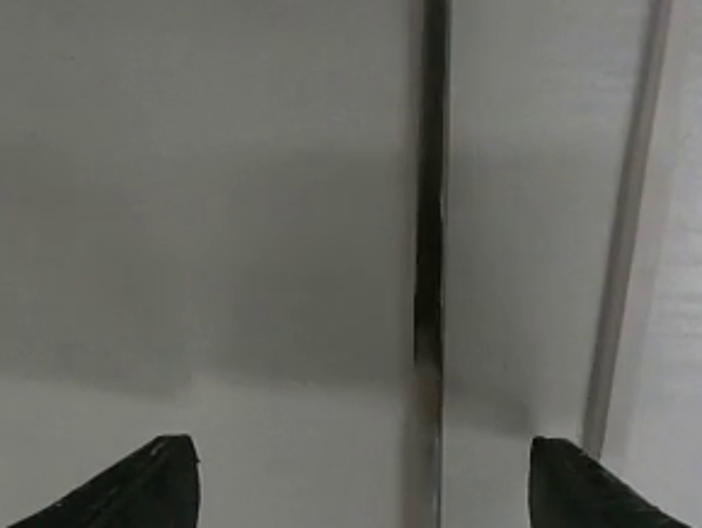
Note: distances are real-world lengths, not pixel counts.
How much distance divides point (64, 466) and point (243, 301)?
0.167ft

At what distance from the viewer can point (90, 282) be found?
15.4cm

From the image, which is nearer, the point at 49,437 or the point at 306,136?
the point at 306,136

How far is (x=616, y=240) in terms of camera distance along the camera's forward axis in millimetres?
137

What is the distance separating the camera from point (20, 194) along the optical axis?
0.15 m

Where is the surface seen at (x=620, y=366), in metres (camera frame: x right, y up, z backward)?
(0.042, -0.016, -0.146)

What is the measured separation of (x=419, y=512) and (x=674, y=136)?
3.03 inches

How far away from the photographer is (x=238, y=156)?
14.1 centimetres

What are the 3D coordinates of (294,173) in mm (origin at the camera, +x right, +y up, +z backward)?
(-8, 13, -140)

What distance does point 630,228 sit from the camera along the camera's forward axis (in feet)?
0.45

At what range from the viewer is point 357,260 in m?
0.14

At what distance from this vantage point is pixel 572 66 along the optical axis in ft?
0.42

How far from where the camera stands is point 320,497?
166 millimetres

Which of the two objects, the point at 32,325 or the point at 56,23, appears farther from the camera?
the point at 32,325

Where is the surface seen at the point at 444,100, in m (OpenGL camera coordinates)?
(0.013, 0.022, -0.132)

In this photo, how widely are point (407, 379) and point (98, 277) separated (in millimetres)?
52

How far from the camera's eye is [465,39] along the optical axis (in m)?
0.13

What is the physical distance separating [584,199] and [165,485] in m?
0.07

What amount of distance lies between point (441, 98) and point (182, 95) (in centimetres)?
3.7
